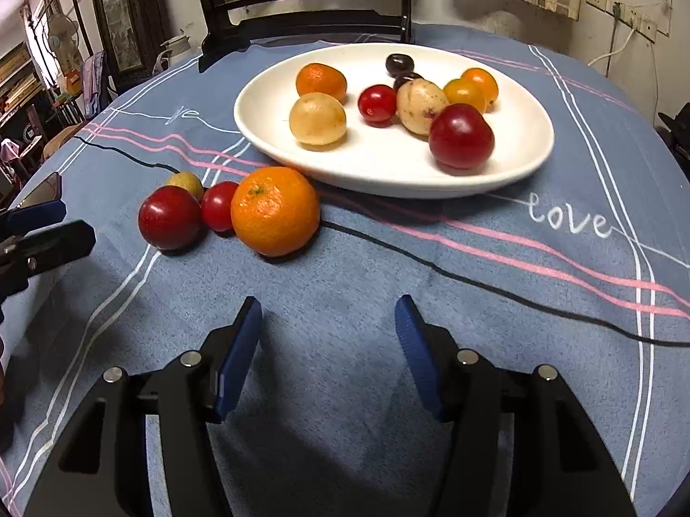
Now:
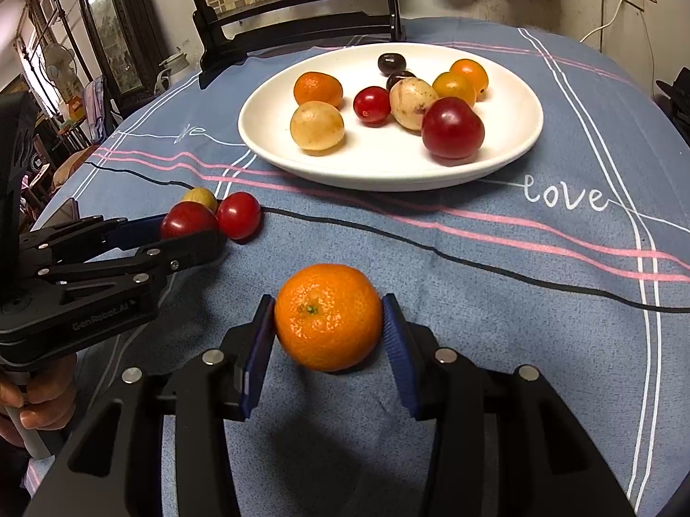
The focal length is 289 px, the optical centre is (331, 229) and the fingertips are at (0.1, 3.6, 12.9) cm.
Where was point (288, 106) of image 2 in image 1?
[288, 96]
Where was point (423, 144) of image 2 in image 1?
[429, 149]
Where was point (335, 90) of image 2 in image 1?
[339, 84]
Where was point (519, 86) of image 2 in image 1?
[529, 101]
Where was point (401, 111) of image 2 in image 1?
[408, 112]
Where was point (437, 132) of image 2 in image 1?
[447, 138]
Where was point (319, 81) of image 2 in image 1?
[324, 73]
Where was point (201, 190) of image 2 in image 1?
[188, 175]
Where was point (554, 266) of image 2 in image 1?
[555, 290]
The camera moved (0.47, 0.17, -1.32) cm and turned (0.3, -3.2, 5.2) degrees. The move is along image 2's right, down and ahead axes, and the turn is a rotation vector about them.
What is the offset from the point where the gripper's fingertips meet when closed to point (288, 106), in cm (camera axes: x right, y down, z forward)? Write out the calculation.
Match in image 1: (288, 96)
Lens distortion: small
Without the rotation = (288, 96) rotated by (-0.3, 3.2, -5.2) degrees = (293, 103)
Disparity in x = 293 - 288 = 5 px, too small to triangulate
Estimated depth ≈ 26.4 cm
Right of the camera ≈ -4.2 cm
Down from the camera ≈ -12.1 cm
Offset = (right, down, depth) - fingertips = (-4.2, -12.1, 26.4) - (0.1, 3.6, 12.9) = (-4.3, -15.7, 13.5) cm
Would closing now pinch that exact spot? no
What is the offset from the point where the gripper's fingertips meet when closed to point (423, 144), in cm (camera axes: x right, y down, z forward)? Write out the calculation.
Match in image 1: (429, 149)
Lens distortion: small
Without the rotation = (429, 149) rotated by (-0.3, 3.2, -5.2) degrees = (439, 140)
Disparity in x = 439 - 423 = 16 px
Pixels from centre = 439 - 331 = 108 px
Depth = (focal length · move right - pixels from centre · move ahead) / disparity = (289 · 0.47 - 108 · (-1.32)) / 16 = (135.83 - (-142.56)) / 16 = 278.39 / 16 = 17.4 cm
Right of the camera ≈ 6.0 cm
Down from the camera ≈ -5.5 cm
Offset = (right, down, depth) - fingertips = (6.0, -5.5, 17.4) - (0.1, 3.6, 12.9) = (5.9, -9.1, 4.5) cm
Would closing now pinch that exact spot? no
